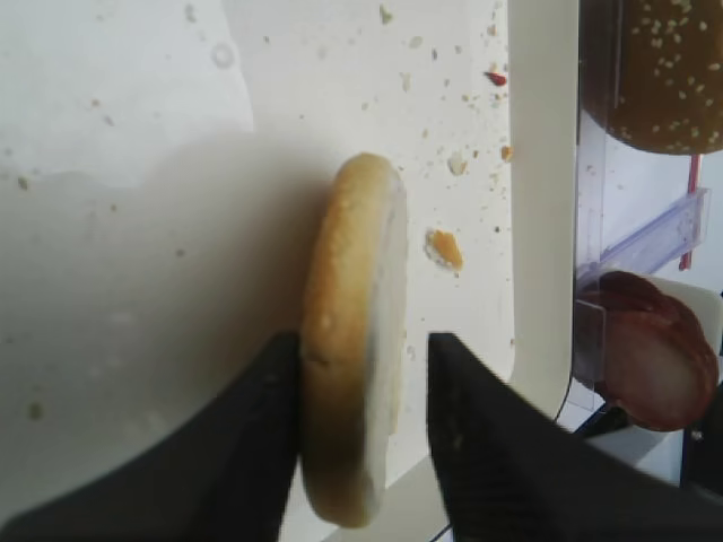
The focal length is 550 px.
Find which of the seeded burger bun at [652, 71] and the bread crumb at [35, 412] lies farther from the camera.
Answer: seeded burger bun
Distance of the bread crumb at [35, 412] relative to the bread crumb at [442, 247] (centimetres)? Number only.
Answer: 13.8
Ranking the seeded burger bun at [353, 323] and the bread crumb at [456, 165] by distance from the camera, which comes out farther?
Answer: bread crumb
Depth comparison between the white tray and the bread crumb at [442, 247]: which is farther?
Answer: bread crumb
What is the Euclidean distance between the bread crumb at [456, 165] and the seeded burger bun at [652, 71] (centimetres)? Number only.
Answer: 7.3
